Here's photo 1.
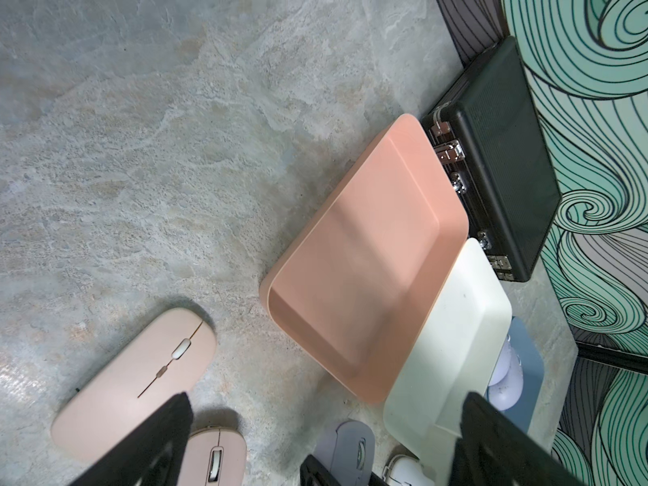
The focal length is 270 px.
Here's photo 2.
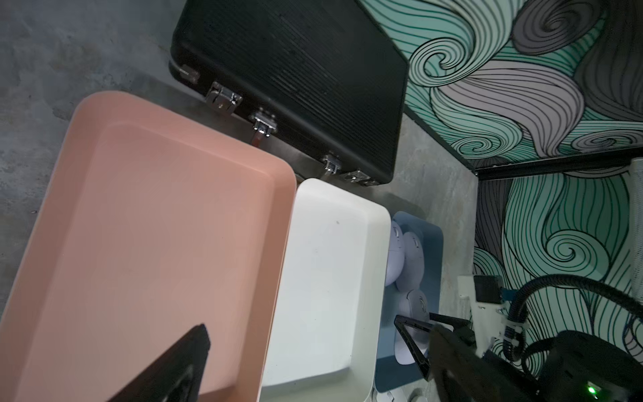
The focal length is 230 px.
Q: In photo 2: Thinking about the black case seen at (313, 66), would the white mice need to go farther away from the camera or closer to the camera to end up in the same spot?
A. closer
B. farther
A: A
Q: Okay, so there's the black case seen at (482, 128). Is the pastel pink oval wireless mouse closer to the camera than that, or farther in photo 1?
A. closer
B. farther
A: A
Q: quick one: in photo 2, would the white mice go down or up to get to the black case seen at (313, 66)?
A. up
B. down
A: A
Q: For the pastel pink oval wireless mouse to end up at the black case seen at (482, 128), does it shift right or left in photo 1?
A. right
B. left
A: A
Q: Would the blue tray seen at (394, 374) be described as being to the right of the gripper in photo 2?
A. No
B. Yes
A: B
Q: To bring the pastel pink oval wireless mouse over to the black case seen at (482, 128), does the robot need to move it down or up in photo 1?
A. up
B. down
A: A
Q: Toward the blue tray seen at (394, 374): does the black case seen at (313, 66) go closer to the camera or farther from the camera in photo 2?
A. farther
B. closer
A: A
